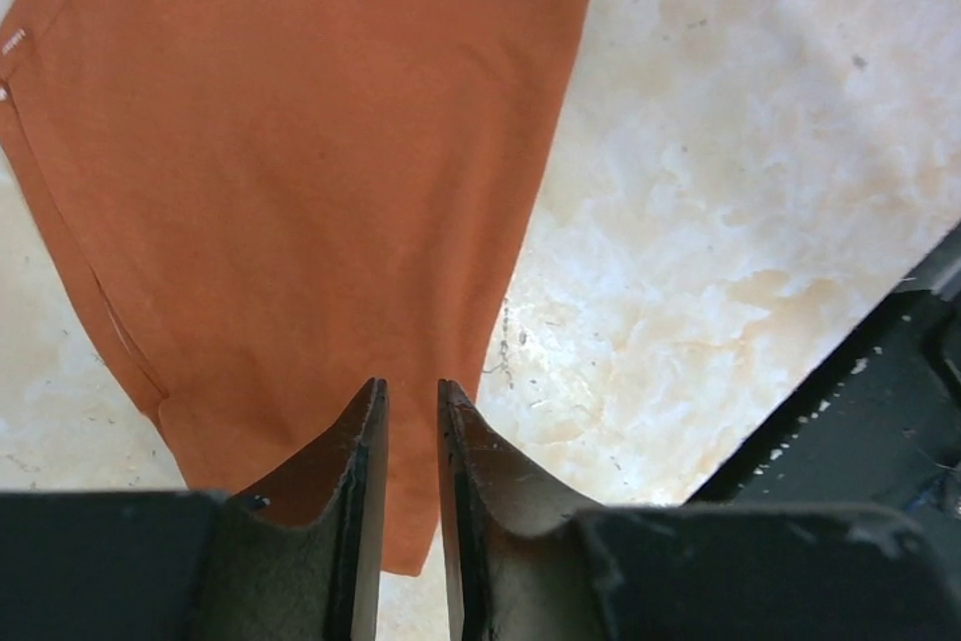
The left/right displacement of the orange cloth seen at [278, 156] relative to the tool tip is four centimetres to the left.
